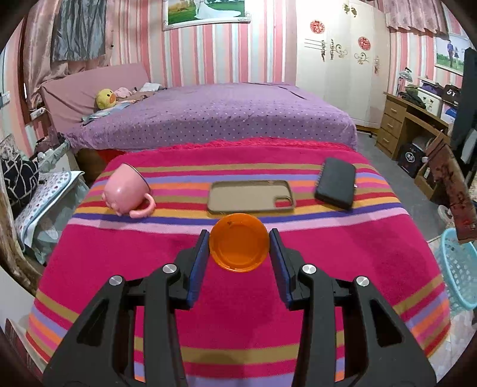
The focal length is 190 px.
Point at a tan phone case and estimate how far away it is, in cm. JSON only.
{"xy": [252, 196], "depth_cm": 32.3}
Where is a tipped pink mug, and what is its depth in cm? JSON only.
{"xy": [128, 190], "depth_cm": 26.4}
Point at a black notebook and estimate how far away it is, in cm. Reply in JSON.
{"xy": [336, 187], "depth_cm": 31.9}
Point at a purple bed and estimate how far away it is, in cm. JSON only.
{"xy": [215, 113], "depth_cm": 94.0}
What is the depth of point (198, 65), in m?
2.284
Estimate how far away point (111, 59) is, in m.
1.471
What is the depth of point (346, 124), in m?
0.918
